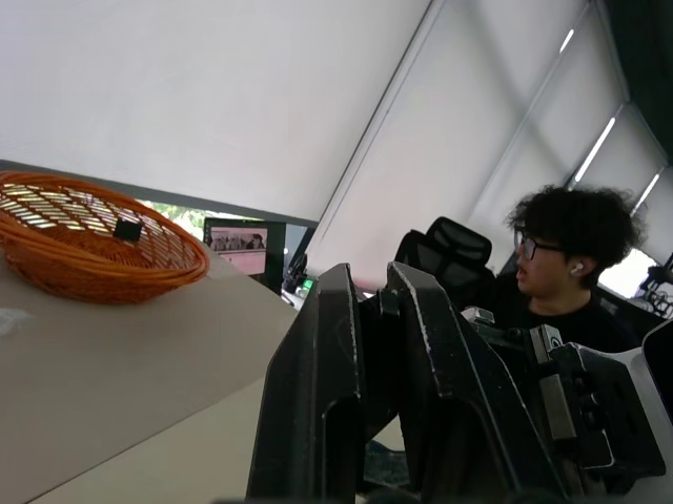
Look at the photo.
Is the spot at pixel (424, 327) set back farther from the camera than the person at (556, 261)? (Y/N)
N

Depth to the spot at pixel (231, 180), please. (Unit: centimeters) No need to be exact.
I'd estimate 102 centimeters.

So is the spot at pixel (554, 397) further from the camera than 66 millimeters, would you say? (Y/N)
Y

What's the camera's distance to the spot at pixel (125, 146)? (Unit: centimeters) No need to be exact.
79 centimeters.

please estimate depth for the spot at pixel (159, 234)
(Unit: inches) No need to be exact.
25 inches or so.

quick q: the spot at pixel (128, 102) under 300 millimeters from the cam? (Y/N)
N

